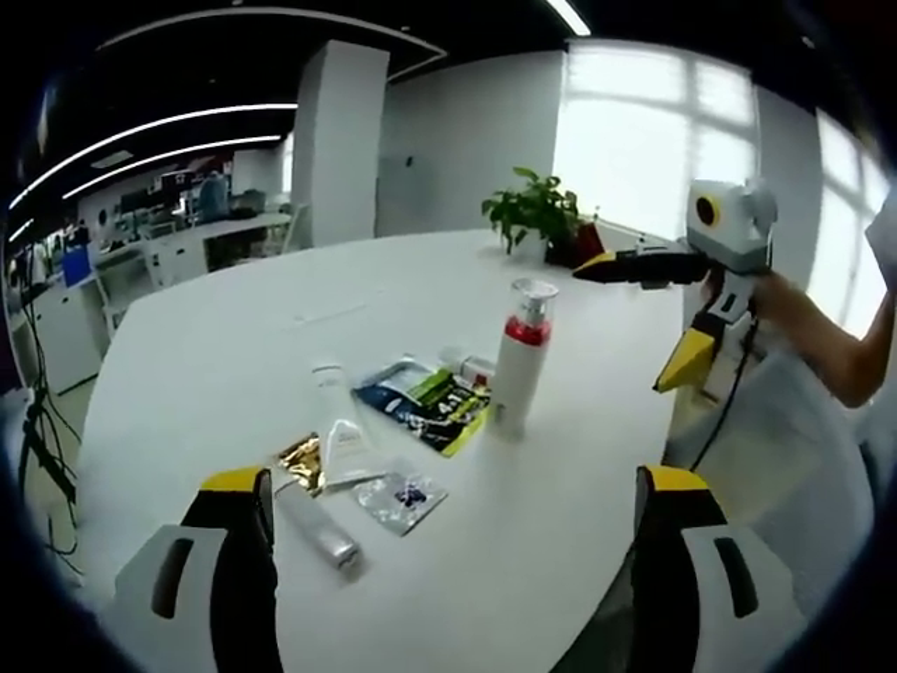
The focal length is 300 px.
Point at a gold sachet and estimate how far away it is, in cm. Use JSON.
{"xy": [300, 464], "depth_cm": 24.3}
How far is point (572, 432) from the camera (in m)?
0.323
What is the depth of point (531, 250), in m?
1.020
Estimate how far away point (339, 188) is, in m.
2.481
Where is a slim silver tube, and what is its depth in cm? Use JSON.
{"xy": [318, 534], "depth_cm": 16.7}
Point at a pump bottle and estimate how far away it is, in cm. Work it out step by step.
Location: (516, 358)
Opposite edges: (497, 353), (541, 362)
Apparent size = sqrt((541 - 497)**2 + (362 - 353)**2) = 45 px
Actual size ~ 4.2 cm
Depth = focal length * actual size / apparent size = 300 * 4.2 / 45 = 28.0 cm
